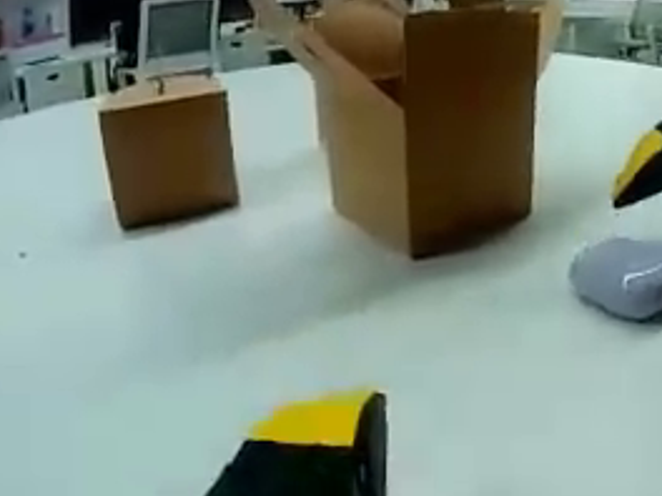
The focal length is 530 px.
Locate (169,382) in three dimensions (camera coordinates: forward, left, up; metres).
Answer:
(0.217, 0.073, -0.057)

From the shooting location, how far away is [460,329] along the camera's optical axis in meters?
0.225

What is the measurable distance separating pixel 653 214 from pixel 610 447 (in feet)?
0.672

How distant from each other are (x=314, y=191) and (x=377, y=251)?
11.2 centimetres

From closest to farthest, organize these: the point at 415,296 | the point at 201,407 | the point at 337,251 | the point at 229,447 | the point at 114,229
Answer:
the point at 229,447, the point at 201,407, the point at 415,296, the point at 337,251, the point at 114,229

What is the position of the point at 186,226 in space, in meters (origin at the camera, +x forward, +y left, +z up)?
(0.361, 0.102, 0.011)

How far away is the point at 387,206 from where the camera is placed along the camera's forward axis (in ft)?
0.954

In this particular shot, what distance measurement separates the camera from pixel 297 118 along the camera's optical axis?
62.0 centimetres

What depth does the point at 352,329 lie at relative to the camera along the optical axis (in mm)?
236

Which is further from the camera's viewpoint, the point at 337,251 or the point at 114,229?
the point at 114,229

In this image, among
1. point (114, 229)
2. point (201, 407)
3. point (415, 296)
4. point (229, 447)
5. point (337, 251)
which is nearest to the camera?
point (229, 447)

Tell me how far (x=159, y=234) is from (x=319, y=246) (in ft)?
0.399

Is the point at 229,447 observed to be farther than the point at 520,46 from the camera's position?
No

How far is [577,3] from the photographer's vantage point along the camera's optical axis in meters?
4.648

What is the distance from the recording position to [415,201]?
0.888ft

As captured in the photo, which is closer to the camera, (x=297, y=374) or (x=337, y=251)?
(x=297, y=374)

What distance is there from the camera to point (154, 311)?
26.8 centimetres

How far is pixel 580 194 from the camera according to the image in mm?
335

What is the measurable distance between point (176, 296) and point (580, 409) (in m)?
0.205

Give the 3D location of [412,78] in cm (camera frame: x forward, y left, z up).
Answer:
(24.0, -3.6, 7.9)

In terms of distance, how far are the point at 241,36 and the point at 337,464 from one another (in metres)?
3.410

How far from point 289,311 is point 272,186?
0.179 meters

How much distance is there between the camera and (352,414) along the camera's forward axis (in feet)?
0.362
